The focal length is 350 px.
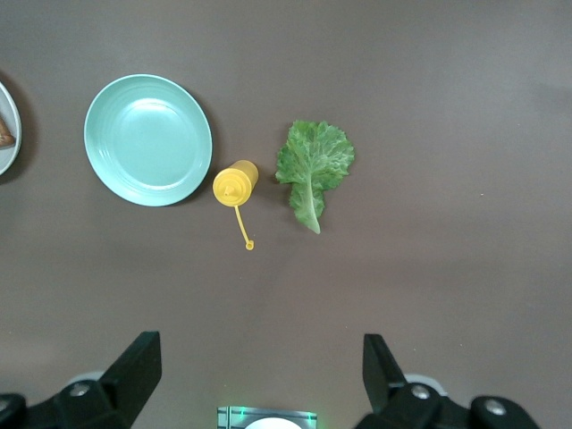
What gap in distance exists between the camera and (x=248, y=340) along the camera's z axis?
63.9 centimetres

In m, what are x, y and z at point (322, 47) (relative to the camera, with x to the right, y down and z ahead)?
(0.050, -0.250, 0.511)

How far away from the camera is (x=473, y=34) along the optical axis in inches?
19.70

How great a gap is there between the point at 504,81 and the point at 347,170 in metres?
0.267

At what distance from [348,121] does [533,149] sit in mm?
295

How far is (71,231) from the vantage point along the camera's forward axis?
1.954 feet

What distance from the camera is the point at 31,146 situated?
56.0 centimetres

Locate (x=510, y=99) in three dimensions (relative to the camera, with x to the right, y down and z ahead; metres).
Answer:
(0.338, -0.177, 0.521)

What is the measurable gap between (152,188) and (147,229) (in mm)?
76

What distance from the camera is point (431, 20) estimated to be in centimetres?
49.7

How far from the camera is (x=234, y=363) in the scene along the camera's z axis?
2.142 feet

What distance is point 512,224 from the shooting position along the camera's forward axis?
1.871ft

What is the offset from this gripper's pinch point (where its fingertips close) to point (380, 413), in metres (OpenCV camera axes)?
(0.036, -0.006, -0.071)

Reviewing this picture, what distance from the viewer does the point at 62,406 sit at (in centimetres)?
9.8

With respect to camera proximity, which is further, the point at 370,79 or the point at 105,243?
the point at 105,243

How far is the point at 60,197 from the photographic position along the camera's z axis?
1.907 ft

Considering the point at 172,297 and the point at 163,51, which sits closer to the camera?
the point at 163,51

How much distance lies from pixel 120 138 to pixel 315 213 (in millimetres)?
334

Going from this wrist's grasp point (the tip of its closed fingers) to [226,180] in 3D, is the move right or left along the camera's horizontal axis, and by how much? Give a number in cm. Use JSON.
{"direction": "left", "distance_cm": 6.3}

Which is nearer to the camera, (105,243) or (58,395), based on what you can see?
(58,395)

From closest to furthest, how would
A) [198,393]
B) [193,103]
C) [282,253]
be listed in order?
[193,103], [282,253], [198,393]

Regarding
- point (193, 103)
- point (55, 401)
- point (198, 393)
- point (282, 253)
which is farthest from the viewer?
point (198, 393)

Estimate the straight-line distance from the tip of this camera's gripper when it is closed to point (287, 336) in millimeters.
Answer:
499

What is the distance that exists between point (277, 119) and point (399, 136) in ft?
0.630

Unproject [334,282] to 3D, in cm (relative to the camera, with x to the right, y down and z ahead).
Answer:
(8.1, 11.7, 60.6)

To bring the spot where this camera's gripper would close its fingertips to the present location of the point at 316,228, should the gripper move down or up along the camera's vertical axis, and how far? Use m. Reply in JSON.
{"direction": "up", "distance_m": 0.040}

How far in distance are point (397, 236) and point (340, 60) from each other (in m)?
0.295
